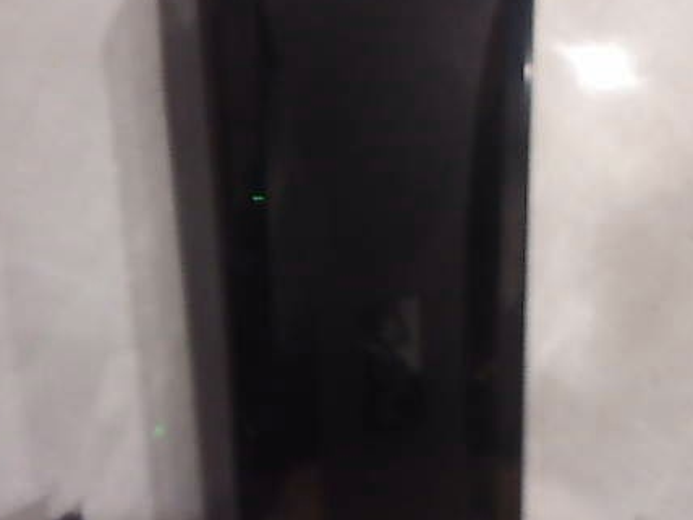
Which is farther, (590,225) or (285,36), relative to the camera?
(590,225)

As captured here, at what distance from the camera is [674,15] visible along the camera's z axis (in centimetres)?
15.1

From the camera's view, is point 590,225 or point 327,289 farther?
point 590,225

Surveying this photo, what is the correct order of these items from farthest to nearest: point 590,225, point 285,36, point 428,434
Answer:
point 590,225 → point 428,434 → point 285,36

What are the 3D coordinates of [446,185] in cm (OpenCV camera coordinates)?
(1.6, -1.2, 12.0)

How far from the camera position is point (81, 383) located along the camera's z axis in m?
0.13

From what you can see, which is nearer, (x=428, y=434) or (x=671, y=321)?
(x=428, y=434)

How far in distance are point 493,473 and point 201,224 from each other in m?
0.07

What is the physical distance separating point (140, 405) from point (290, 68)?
6.4 centimetres

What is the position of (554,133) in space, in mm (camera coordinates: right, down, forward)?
(43, -26, 147)

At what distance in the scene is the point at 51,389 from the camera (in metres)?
0.13

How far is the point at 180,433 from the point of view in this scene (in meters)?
0.14

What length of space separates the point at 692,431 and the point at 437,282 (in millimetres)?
101

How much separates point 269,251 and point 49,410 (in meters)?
0.05

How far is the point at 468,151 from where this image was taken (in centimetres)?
12.0

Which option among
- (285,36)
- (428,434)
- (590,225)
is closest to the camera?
(285,36)

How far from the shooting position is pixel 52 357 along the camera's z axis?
0.12m

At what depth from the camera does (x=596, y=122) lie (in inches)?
5.92

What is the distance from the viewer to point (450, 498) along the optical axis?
0.13 meters

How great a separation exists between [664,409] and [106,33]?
5.82 inches

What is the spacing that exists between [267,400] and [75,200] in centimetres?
4.3

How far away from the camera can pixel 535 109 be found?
14.4 centimetres

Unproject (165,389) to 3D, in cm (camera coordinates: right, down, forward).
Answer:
(-3.1, 2.2, 13.2)
